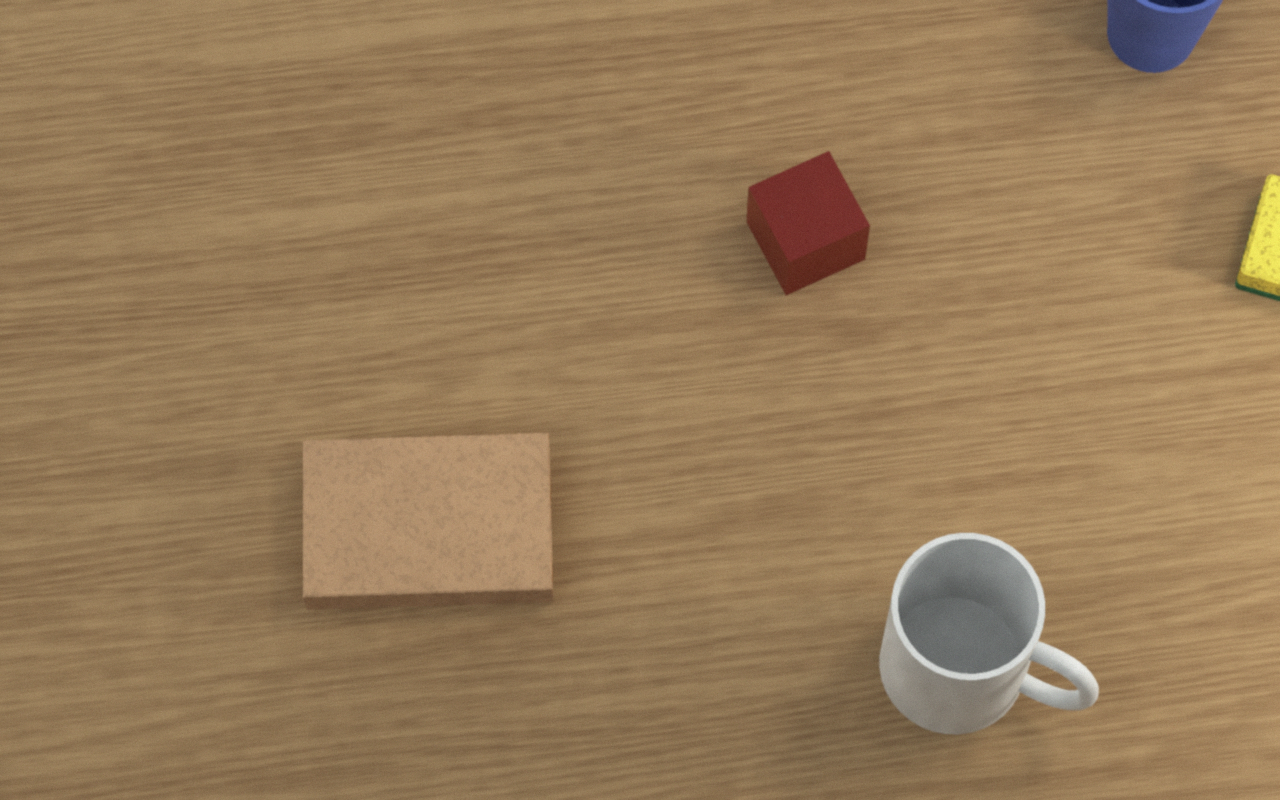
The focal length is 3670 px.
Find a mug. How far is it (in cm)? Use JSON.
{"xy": [971, 630], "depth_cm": 185.9}
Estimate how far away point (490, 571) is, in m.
1.851
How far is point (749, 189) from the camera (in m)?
1.897
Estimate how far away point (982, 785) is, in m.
1.836
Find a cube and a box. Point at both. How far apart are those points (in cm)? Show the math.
Cube: at (807, 223), depth ≈ 189.0 cm
Box: at (427, 521), depth ≈ 186.0 cm
Difference in the image plane ≈ 24.6 cm
Depth difference = 189.0 - 186.0 = 3.0 cm
Straight-line distance = √(difference in the image plane² + depth difference²) = √(24.6² + 3.0²) = 24.8 cm
